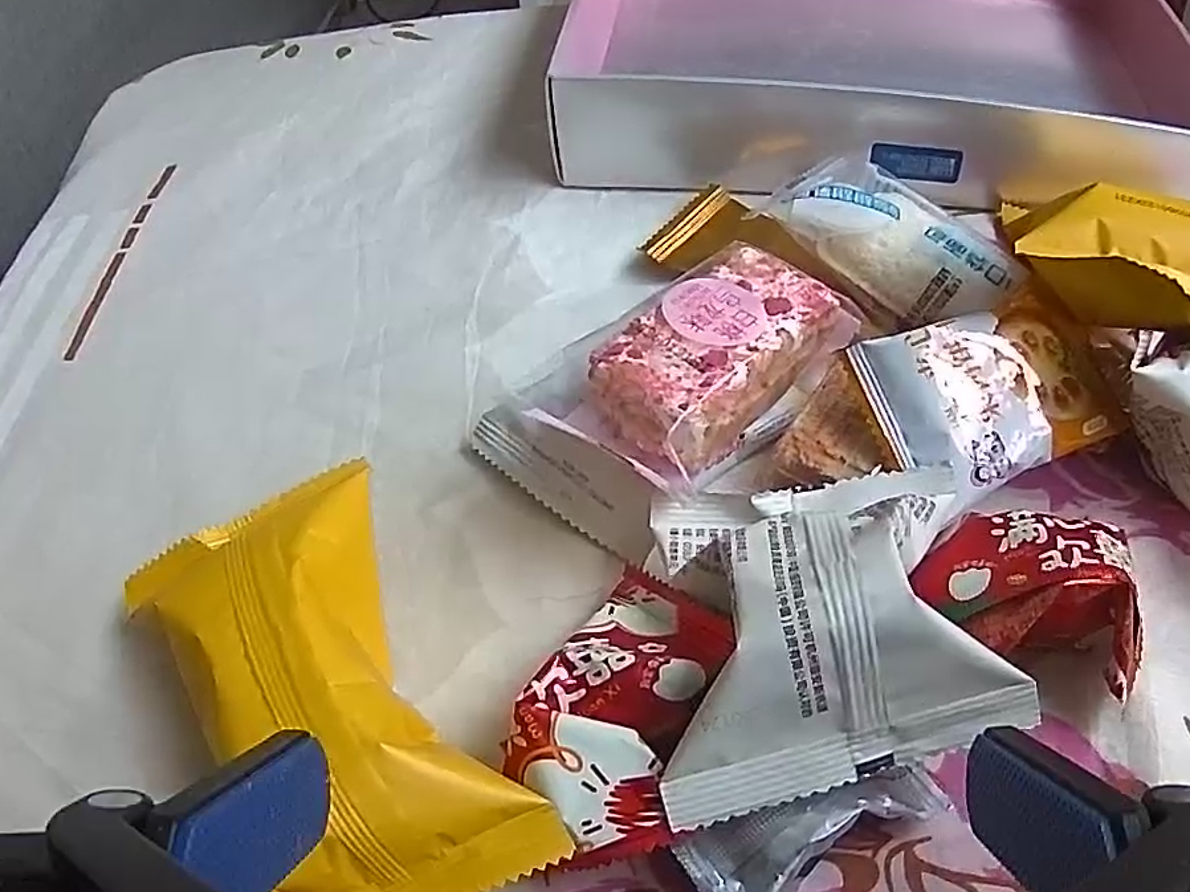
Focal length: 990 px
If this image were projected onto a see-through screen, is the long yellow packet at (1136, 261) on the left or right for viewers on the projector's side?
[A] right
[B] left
[A]
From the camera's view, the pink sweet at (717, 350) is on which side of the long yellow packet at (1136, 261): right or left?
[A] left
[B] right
[A]
